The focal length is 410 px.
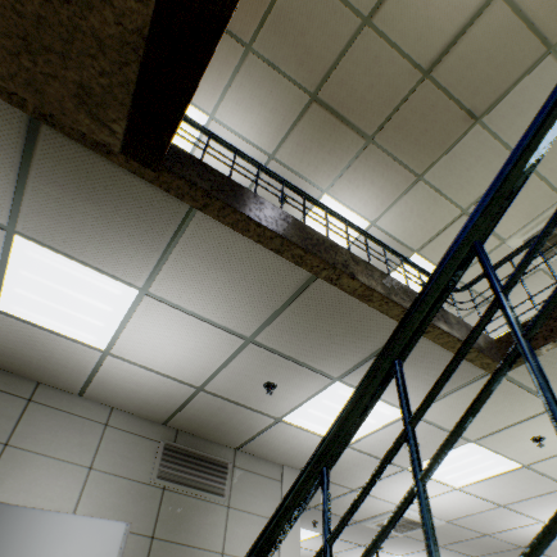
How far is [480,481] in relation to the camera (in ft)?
17.7

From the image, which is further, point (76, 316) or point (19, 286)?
point (76, 316)

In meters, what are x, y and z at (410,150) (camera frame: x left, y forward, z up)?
(-1.86, 6.10, 1.79)

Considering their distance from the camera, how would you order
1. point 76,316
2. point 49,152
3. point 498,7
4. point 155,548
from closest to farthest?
point 49,152
point 76,316
point 155,548
point 498,7

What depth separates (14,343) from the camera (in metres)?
3.80

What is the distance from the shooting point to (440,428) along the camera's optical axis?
4.51 meters

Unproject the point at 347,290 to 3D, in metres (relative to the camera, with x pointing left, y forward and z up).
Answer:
(-0.50, 3.05, -0.10)

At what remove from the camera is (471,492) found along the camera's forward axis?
5628 millimetres

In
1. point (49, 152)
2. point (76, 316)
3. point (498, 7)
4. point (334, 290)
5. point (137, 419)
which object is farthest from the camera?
point (498, 7)

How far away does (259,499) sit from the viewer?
485 centimetres

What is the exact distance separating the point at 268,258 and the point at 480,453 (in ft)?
12.6

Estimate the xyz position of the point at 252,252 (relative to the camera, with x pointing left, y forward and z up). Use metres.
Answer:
(0.19, 2.96, 0.18)

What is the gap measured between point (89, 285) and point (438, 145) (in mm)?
5050

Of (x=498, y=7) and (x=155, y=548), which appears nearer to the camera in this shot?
(x=155, y=548)

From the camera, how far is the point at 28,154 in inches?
100

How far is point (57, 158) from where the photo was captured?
2540mm

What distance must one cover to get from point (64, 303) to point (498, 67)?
564cm

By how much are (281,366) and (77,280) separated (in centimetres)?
193

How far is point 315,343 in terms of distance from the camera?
3602mm

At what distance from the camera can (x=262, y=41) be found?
527cm

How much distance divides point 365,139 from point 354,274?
3.62 meters

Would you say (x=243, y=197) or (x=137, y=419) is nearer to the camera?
(x=243, y=197)

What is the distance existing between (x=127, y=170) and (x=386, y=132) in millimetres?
4421
